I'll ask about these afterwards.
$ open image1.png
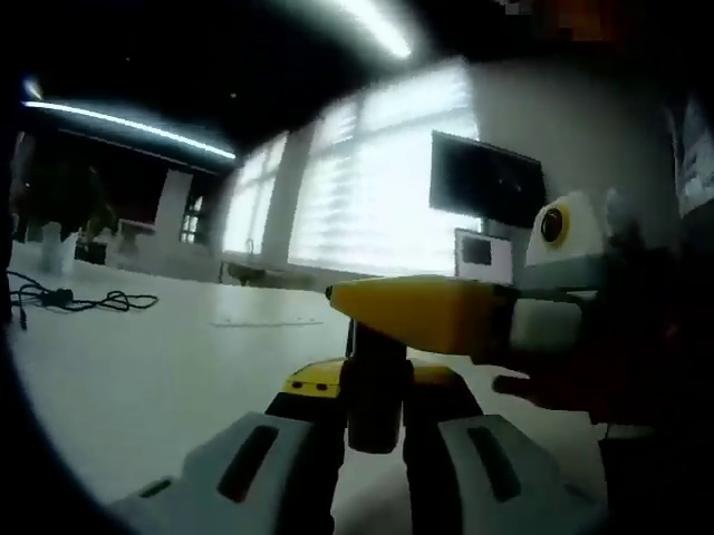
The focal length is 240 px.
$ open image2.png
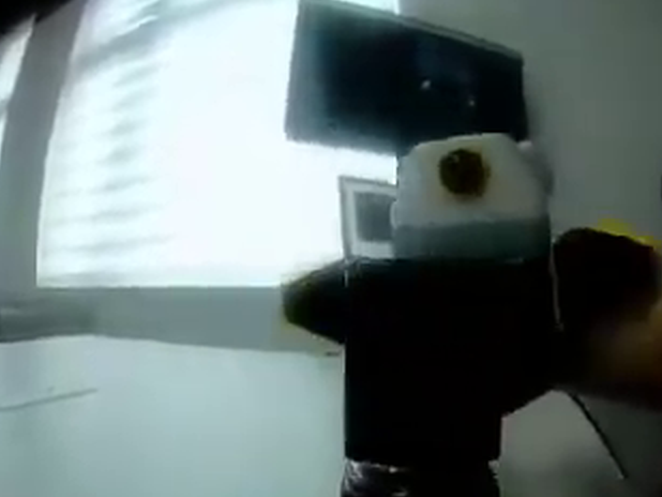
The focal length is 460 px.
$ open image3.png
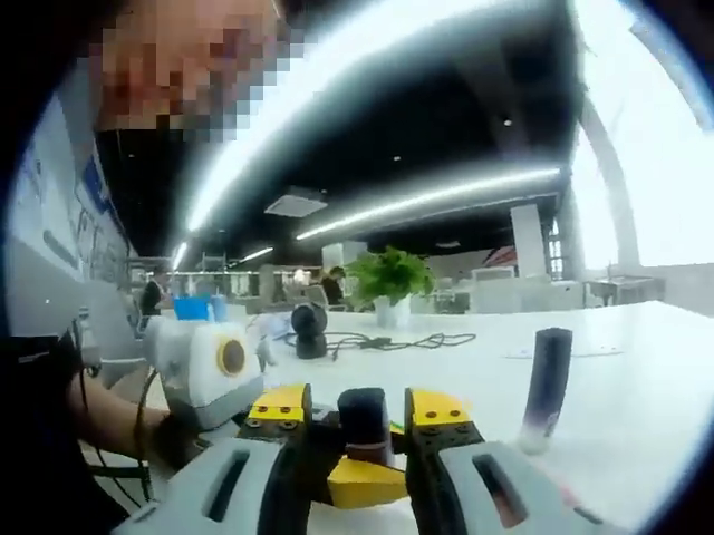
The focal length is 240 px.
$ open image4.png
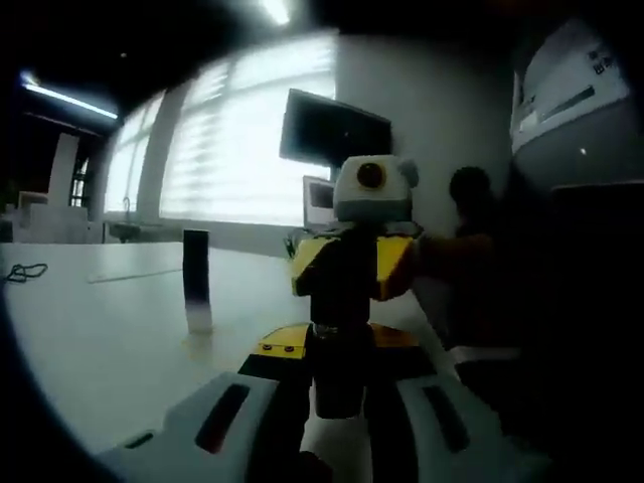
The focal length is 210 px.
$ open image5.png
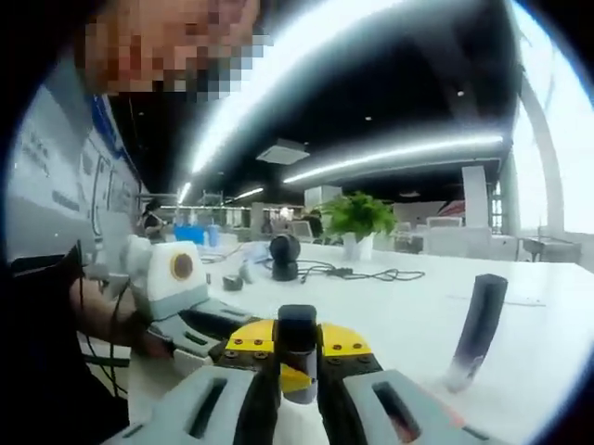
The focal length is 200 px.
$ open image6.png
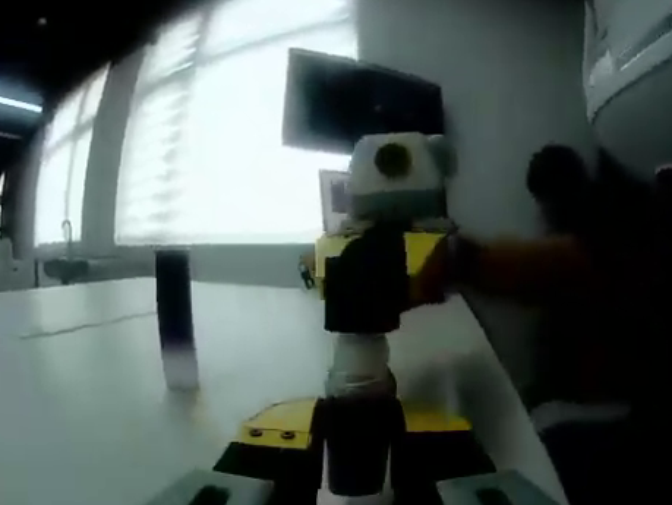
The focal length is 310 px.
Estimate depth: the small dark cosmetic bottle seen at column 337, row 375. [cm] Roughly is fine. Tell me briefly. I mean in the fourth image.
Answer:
8 cm.
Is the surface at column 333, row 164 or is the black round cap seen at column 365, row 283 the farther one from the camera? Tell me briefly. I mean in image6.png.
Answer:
Probably the surface at column 333, row 164.
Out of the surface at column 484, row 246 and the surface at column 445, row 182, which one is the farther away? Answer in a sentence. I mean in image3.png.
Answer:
The surface at column 484, row 246 is the more distant one.
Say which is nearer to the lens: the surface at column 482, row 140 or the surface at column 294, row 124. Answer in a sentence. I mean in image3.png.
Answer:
The surface at column 294, row 124 is nearer the lens.
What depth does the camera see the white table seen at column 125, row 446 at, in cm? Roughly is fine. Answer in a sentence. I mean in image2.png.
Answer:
The white table seen at column 125, row 446 sits about 33 cm away.
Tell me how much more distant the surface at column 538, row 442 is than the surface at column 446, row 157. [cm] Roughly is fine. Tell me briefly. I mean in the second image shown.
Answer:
Roughly 12 cm farther from the camera.
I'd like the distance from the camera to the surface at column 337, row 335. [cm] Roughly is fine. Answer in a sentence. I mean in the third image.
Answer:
That's 84 cm.
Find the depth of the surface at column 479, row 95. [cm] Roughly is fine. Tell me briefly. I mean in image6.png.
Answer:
Maybe 113 cm.
